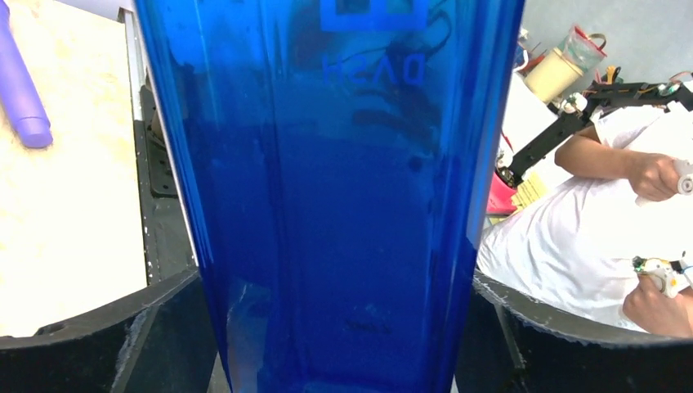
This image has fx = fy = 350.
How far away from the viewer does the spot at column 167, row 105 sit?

0.075 metres.

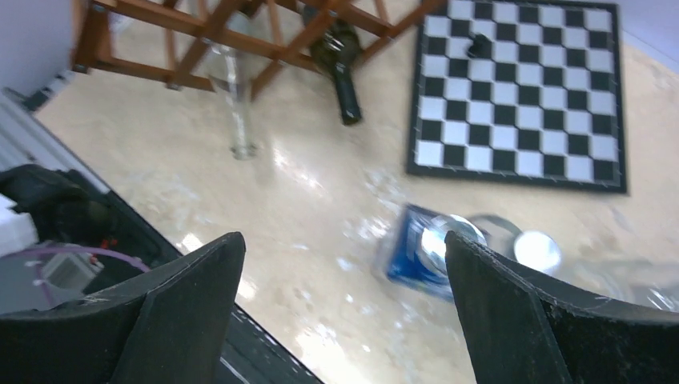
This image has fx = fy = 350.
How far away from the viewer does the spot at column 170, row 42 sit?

0.481 metres.

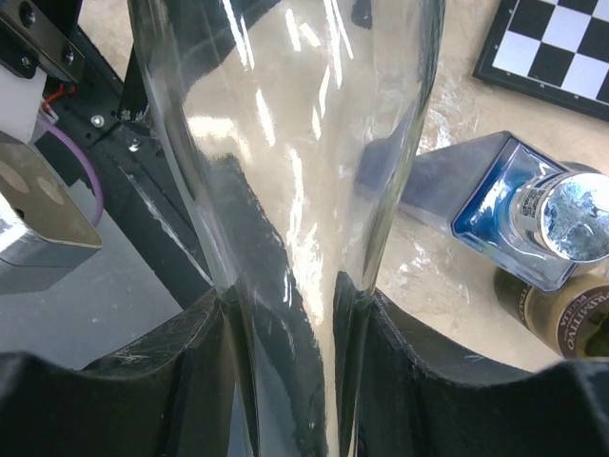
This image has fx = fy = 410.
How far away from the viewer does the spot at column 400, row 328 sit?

0.097 metres.

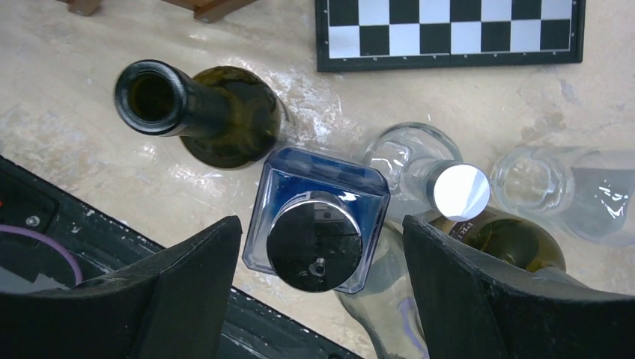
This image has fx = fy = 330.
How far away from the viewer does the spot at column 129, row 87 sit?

0.125 metres.

